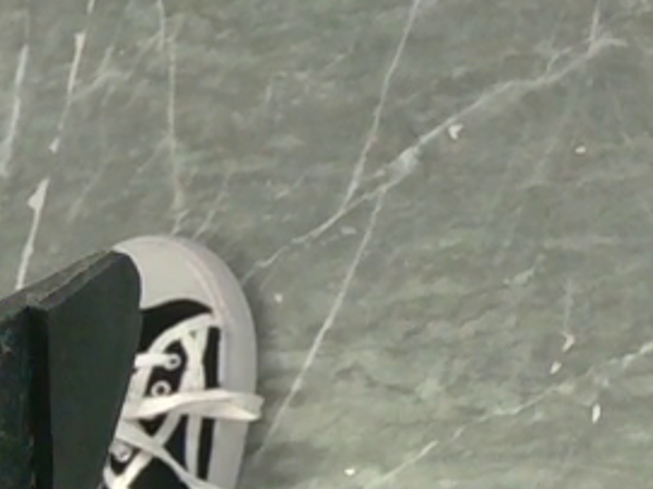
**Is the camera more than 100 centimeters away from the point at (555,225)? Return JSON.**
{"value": false}

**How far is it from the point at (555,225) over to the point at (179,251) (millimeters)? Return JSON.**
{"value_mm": 207}

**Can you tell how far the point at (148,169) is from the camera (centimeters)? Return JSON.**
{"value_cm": 66.7}

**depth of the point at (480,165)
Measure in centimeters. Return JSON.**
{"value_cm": 60.4}

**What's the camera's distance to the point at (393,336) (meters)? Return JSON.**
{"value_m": 0.575}

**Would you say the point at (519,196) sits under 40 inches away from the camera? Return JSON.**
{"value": true}

